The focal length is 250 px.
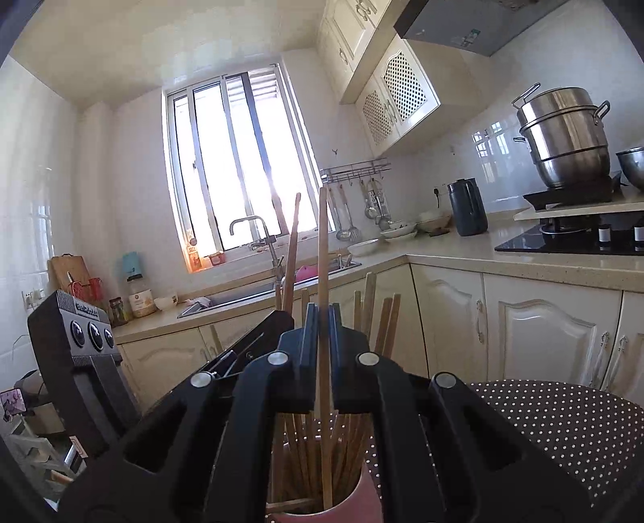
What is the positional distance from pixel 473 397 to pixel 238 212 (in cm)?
158.0

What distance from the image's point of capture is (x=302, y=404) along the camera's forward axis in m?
0.064

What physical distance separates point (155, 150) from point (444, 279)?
175.9cm

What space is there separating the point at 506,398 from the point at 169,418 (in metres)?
0.350

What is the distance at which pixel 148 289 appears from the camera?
1.234m

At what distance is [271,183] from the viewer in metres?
1.523

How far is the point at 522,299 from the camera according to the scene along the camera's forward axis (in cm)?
42.4

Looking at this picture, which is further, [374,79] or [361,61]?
[374,79]

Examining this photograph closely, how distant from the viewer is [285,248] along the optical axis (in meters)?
1.438

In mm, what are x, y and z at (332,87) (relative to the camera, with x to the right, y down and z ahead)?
(65, -1116, 1469)

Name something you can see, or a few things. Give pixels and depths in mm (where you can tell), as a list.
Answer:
- tall faucet (272, 253): 1290 mm
- sink (257, 291)

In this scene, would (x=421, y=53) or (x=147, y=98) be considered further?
(x=147, y=98)

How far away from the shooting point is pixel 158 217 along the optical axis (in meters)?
1.281

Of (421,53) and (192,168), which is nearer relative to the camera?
(421,53)

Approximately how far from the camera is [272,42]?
127.8 cm

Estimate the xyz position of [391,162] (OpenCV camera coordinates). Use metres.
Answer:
(0.451, -0.564, 1.533)

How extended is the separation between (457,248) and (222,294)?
1189 mm

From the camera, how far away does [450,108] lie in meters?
0.826
